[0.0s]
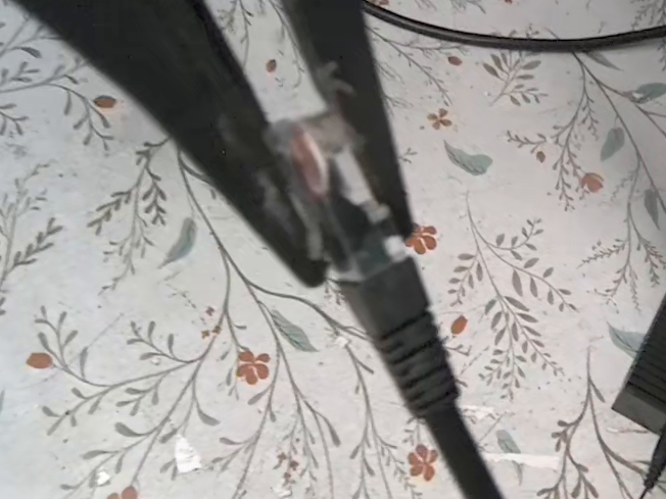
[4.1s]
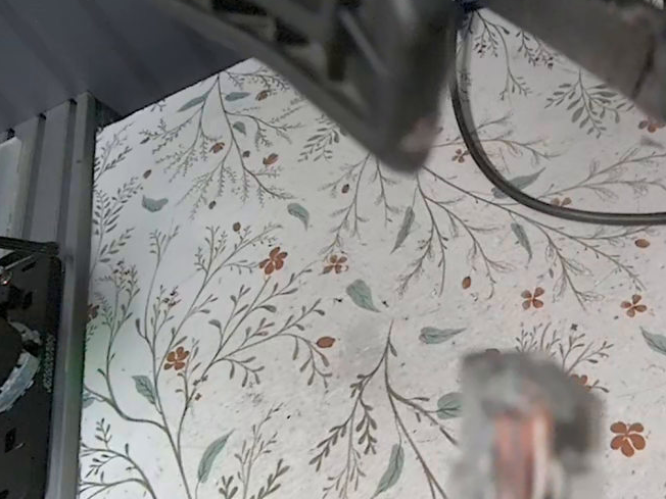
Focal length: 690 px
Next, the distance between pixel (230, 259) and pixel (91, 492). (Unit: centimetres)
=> 15.0
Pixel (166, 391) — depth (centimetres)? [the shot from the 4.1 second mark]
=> 43.6
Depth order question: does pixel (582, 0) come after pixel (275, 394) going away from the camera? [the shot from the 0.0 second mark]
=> yes
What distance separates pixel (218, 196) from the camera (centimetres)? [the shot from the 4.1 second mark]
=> 53.9
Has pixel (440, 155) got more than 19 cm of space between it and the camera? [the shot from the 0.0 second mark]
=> yes
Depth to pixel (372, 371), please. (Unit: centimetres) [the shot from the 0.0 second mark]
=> 32.3
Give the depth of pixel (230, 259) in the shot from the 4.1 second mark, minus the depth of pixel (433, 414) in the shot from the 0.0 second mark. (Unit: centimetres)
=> 38.6
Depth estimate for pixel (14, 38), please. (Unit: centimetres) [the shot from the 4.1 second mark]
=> 70.2
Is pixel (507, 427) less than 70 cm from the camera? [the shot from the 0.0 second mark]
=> yes
